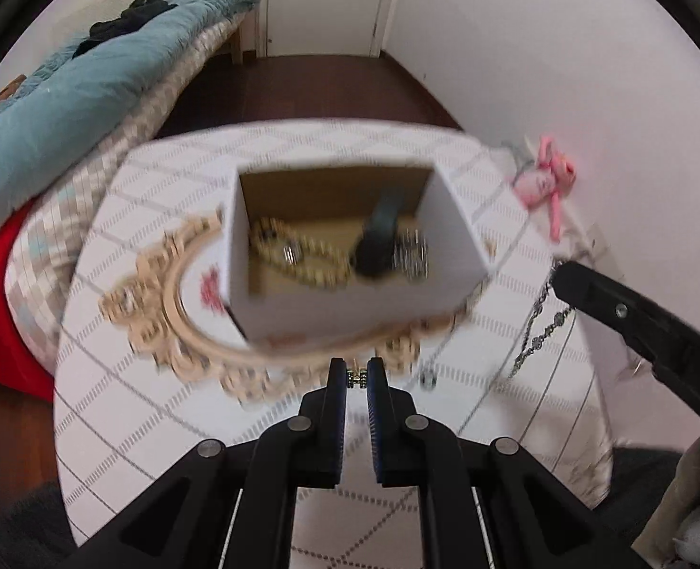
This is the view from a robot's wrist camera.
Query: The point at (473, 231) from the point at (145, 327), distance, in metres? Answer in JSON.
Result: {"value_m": 0.283}
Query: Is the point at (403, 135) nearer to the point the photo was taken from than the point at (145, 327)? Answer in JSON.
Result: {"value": false}
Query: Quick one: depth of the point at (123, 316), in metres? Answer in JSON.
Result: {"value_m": 0.208}
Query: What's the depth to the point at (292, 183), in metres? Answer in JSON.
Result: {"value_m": 0.235}
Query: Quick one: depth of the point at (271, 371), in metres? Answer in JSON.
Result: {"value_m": 0.208}
